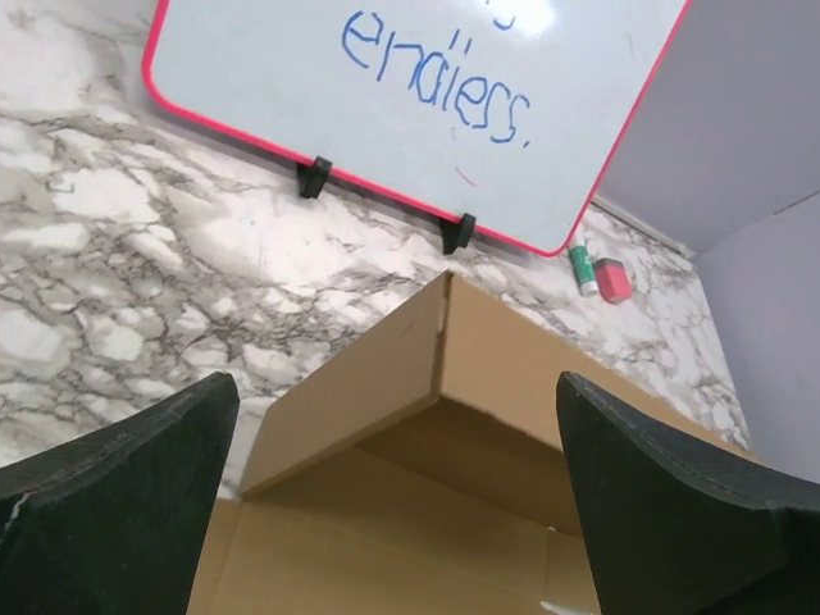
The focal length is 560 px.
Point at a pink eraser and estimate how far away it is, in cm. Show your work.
Location: (610, 272)
Opposite edges: (606, 257), (620, 303)
Apparent span = sqrt((620 - 606)^2 + (303 - 257)^2) = 48 px
True span ≈ 5.8 cm
Depth = focal length * true span / apparent span = 560 * 5.8 / 48 = 67.7 cm
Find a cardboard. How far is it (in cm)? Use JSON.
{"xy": [402, 515], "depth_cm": 38.4}
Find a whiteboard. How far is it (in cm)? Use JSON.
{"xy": [459, 99], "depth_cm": 46.3}
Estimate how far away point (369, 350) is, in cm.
26.4
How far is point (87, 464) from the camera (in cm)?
8.5
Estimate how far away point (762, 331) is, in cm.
84.4
